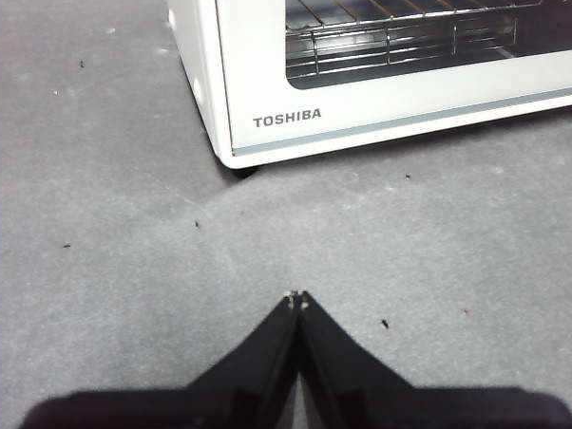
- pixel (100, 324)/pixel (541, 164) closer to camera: pixel (100, 324)
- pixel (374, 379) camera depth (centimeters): 8
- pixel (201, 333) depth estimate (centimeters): 21
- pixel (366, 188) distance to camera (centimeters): 29
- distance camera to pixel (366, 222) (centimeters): 26
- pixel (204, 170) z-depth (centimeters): 30
